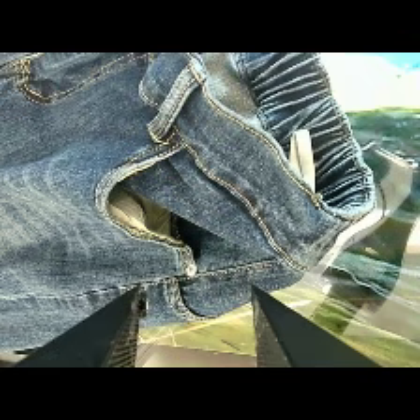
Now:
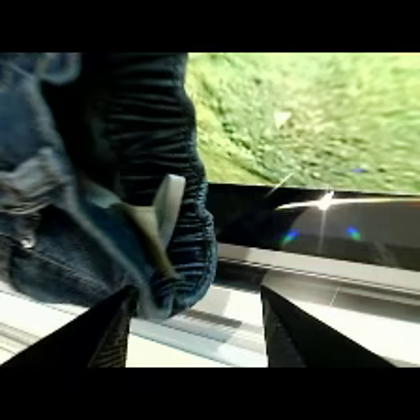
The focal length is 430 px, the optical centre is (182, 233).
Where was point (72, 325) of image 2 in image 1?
on the gripper
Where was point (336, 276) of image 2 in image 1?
out of view
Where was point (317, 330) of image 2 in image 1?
on the gripper
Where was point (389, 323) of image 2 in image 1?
out of view
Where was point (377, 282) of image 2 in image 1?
out of view
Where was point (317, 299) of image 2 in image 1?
out of view
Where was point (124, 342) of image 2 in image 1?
on the gripper
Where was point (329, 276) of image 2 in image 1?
out of view
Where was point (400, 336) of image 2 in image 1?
out of view
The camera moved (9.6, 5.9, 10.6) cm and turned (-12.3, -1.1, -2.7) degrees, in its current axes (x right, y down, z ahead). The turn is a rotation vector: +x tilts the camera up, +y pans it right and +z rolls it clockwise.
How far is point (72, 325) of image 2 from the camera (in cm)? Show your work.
In image 1: it moves with the camera, so can't triangulate
Depth ≈ 14.9 cm
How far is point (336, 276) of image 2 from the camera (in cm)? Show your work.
In image 1: out of view, so can't triangulate
Depth ≈ 25.1 cm
